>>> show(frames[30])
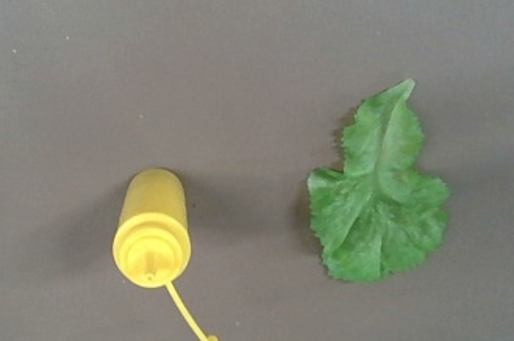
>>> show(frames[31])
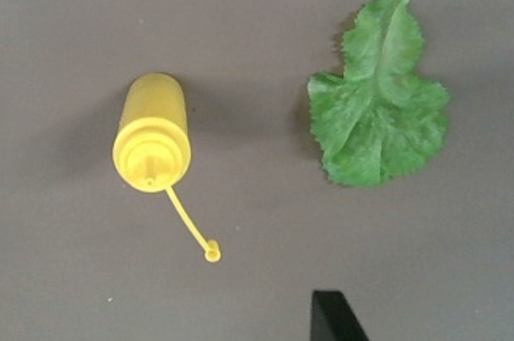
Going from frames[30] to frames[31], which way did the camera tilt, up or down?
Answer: Down.
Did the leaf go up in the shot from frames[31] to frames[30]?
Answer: No.
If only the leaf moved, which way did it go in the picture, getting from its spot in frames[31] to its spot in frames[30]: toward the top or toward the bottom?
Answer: Toward the bottom.
